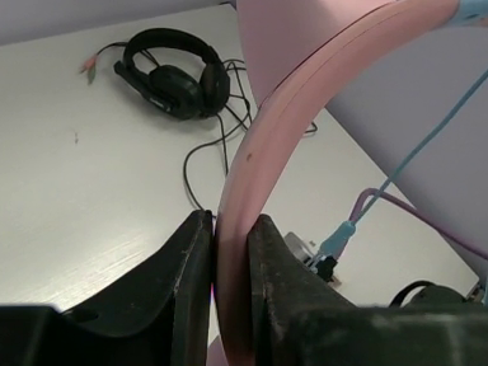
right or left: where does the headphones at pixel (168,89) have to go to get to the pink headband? right
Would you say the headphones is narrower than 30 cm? yep
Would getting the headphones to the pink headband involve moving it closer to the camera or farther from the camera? closer
